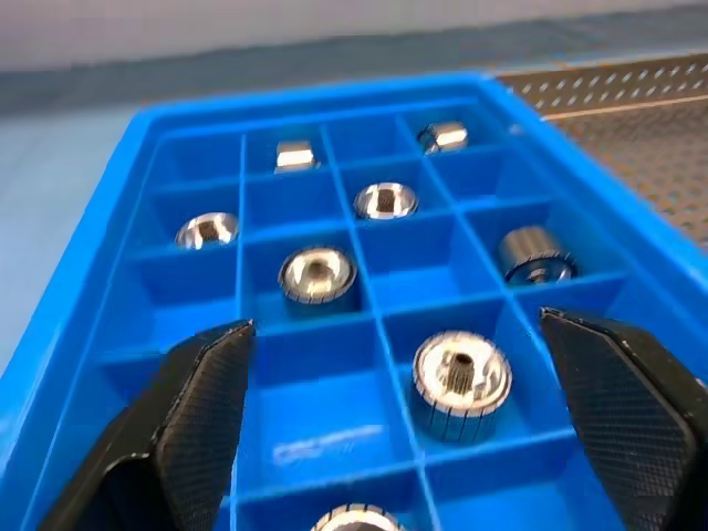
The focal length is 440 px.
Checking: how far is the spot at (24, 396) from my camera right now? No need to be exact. It's roughly 0.12 m from the lens.
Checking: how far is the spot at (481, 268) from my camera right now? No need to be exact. It's roughly 0.20 m from the lens.
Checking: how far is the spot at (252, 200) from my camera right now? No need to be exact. It's roughly 0.25 m from the lens.
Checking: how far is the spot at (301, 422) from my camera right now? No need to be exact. It's roughly 0.18 m from the lens.
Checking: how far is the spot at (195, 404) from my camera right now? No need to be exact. It's roughly 0.07 m from the lens.
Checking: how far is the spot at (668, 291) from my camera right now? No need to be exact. It's roughly 0.15 m from the lens.
